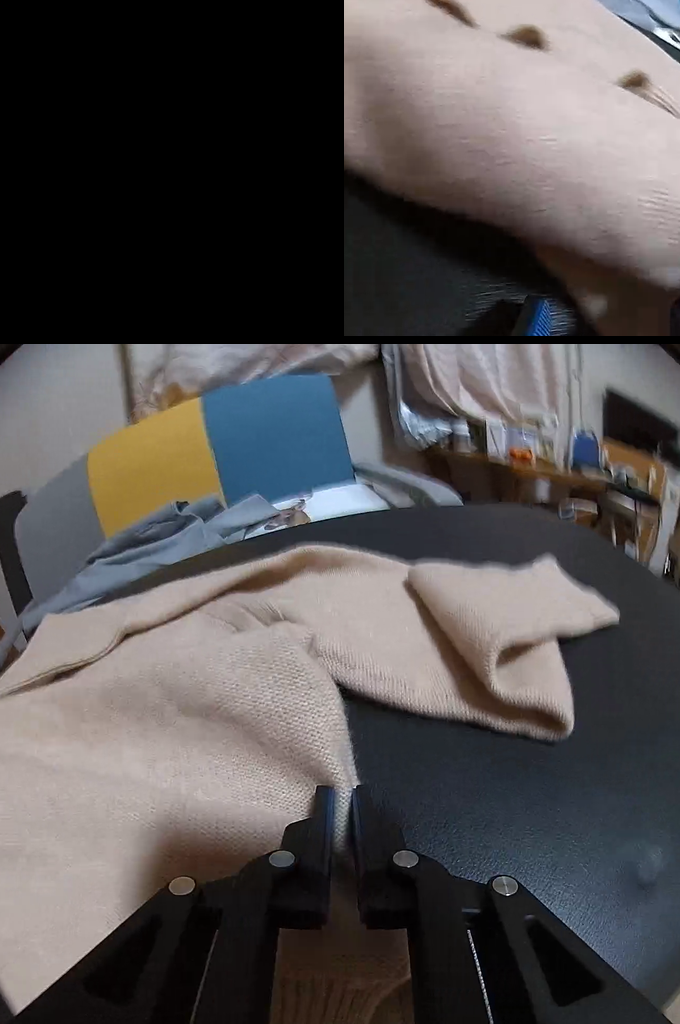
**From the camera's point of view, which is nearer: the spot at pixel x=597, y=21 or the sweater at pixel x=523, y=128?**
Should be the sweater at pixel x=523, y=128.

**30 centimeters: is the spot at pixel x=435, y=123 farther than that from the camera?**
no

**How far is it from the spot at pixel x=435, y=123 over to the sweater at pixel x=523, y=128?**
Roughly 2.8 centimeters.

**Estimate how far from the lens the spot at pixel x=537, y=272 is.**
Approximately 14.9 centimeters.

